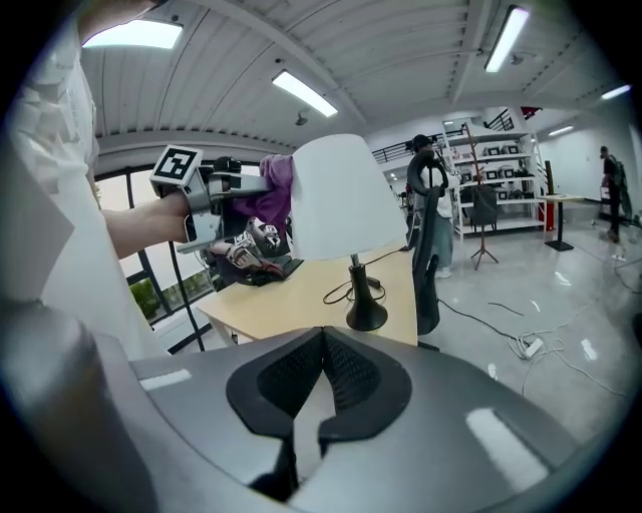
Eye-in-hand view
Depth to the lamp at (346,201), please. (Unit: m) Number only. 0.168
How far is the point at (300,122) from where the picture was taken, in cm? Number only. 182.1
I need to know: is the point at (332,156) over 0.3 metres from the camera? No.
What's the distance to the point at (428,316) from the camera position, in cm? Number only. 55.8
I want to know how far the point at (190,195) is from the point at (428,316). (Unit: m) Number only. 0.835
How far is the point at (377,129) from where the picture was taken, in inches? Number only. 112.5
